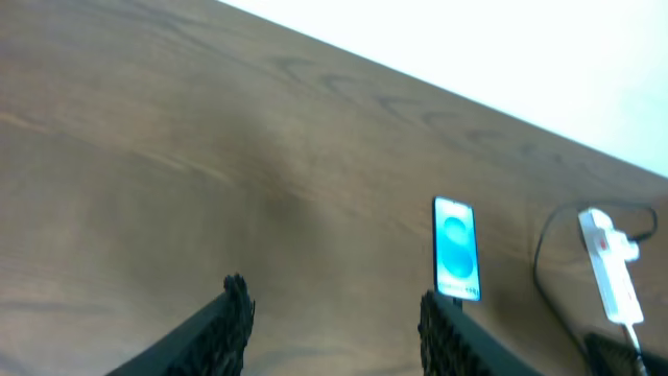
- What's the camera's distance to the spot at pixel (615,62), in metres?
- about 0.606 metres
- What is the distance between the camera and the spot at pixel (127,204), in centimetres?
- about 39.8 centimetres
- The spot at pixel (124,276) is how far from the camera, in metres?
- about 0.365 metres
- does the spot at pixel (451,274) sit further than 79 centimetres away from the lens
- no
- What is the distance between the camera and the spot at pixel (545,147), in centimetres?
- about 74.0 centimetres
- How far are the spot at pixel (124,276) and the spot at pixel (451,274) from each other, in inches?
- about 16.7 inches
